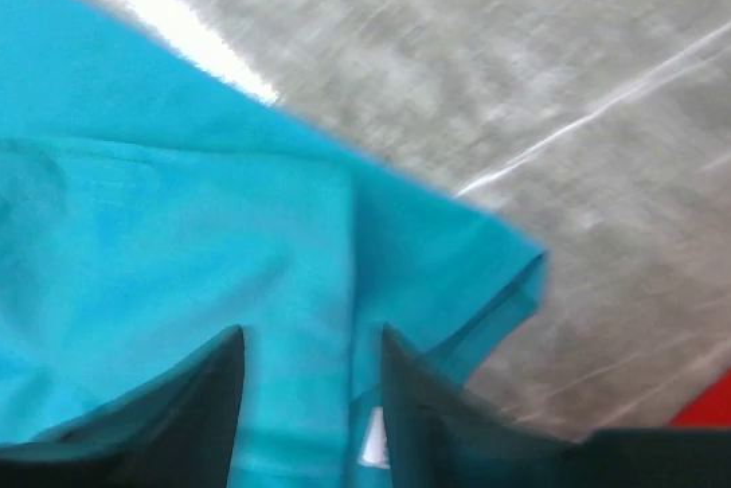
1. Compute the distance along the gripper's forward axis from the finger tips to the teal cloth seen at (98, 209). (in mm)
Estimated 64 mm.
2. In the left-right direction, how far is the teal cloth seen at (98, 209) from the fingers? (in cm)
About 8.2 cm to the left, I think.
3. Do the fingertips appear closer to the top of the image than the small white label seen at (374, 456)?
Yes.
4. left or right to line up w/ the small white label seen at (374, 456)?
Looks like right.
